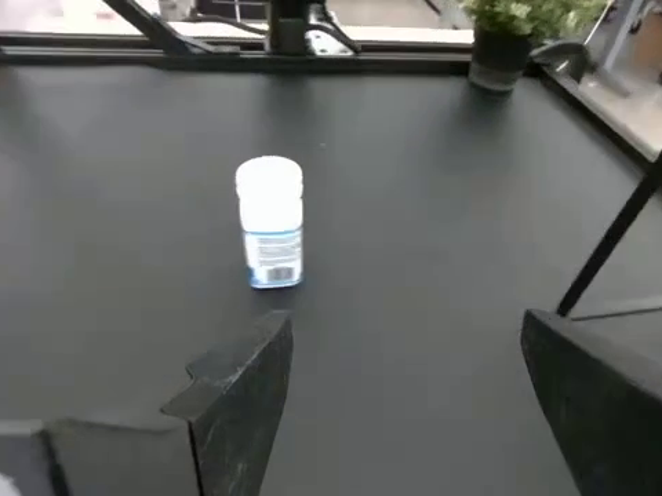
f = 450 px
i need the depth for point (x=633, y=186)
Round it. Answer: 45 cm
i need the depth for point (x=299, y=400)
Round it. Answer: 27 cm
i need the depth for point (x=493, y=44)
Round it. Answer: 55 cm
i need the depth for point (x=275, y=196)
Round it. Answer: 28 cm
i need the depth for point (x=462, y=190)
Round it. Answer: 43 cm
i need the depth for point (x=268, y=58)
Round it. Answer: 58 cm
